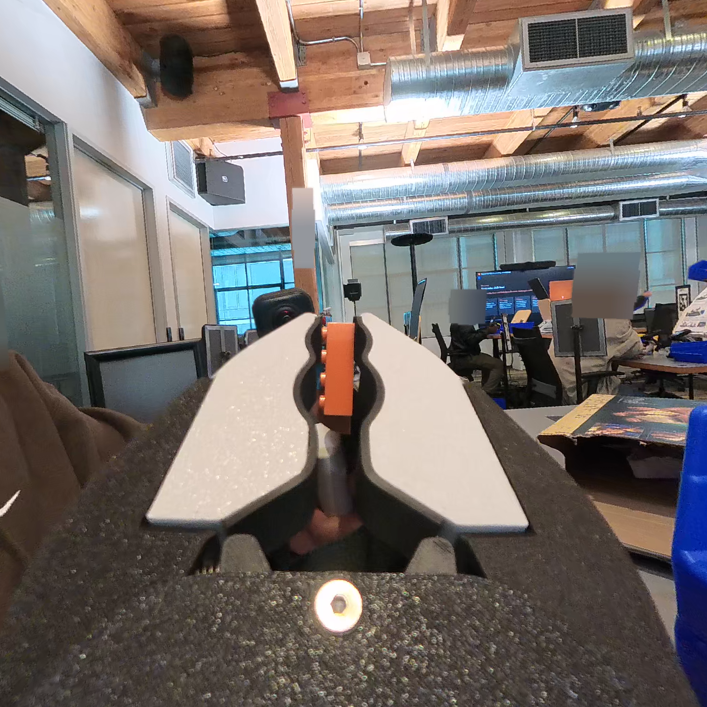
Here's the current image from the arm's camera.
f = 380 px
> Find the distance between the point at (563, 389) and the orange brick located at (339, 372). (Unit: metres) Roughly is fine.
2.6 m
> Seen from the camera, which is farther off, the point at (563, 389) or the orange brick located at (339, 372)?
the point at (563, 389)
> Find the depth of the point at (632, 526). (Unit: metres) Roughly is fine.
0.4 m
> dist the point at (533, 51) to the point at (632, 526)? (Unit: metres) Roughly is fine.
2.9 m
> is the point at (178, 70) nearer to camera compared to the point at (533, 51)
no
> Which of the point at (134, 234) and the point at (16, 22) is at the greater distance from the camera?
the point at (134, 234)
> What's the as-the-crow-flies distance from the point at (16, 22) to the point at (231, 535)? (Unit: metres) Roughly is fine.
3.1 m
